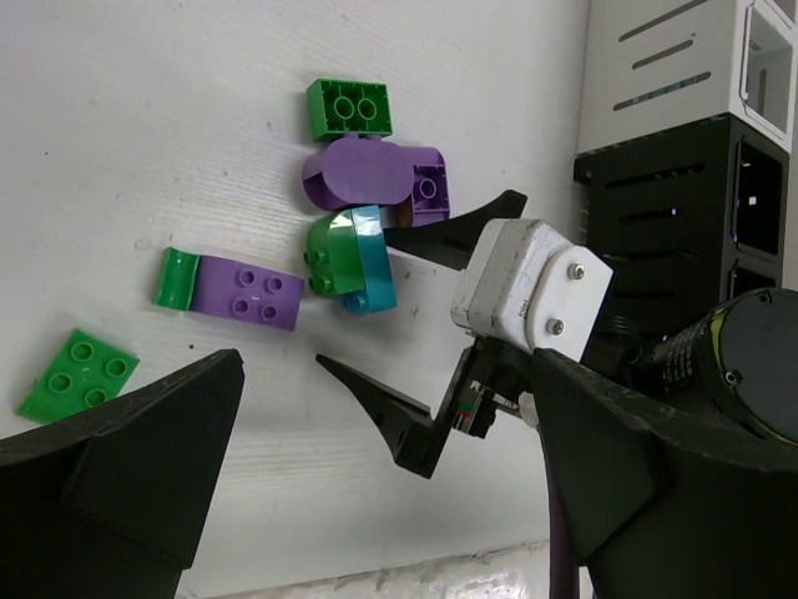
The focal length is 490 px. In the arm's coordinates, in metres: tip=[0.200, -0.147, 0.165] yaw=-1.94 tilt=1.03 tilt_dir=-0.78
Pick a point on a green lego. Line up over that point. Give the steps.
Green lego: pixel (344, 106)
Going straight down, the gripper lands at: (242, 340)
Offset right in the image ≈ 0.056 m
Offset up in the image ≈ 0.141 m
Image right, in the arm's axes = (cos(yaw), sin(yaw)) = (cos(-1.94), sin(-1.94)) = (-0.361, -0.933)
Image up, in the arm's axes = (-sin(yaw), cos(yaw)) = (0.933, -0.361)
Move = offset right × image right + offset up × image up = 0.056 × (-0.361, -0.933) + 0.141 × (0.933, -0.361) = (0.111, -0.103) m
New position = tip + move = (0.200, -0.147) + (0.111, -0.103) = (0.311, -0.250) m
Distance to move = √(0.111² + (-0.103)²) = 0.151 m
Lined up to begin with (within 0.02 m)? 0.151 ≥ 0.02, so no
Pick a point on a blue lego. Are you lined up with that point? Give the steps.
Blue lego: pixel (378, 298)
Going straight down, the gripper lands at: (242, 340)
Offset right in the image ≈ 0.072 m
Offset up in the image ≈ 0.024 m
Image right, in the arm's axes = (cos(yaw), sin(yaw)) = (cos(-1.94), sin(-1.94)) = (-0.361, -0.933)
Image up, in the arm's axes = (-sin(yaw), cos(yaw)) = (0.933, -0.361)
Move = offset right × image right + offset up × image up = 0.072 × (-0.361, -0.933) + 0.024 × (0.933, -0.361) = (-0.004, -0.076) m
New position = tip + move = (0.200, -0.147) + (-0.004, -0.076) = (0.196, -0.223) m
Distance to move = √((-0.004)² + (-0.076)²) = 0.076 m
Lined up (within 0.02 m)? 0.076 ≥ 0.02, so no
